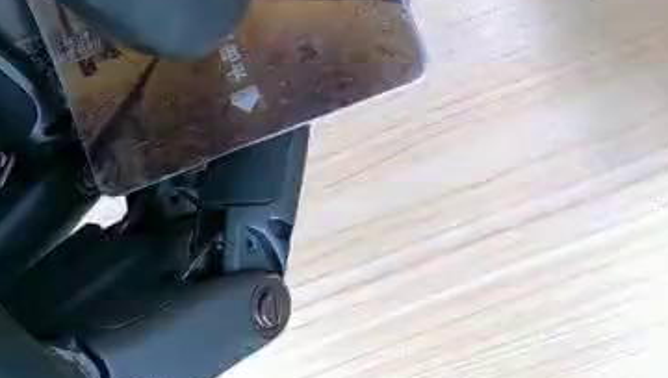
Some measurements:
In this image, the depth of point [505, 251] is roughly 0.256 meters.
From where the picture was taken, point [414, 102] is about 0.210 meters away.
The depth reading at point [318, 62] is 0.123 meters.
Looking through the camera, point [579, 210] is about 0.251 meters away.
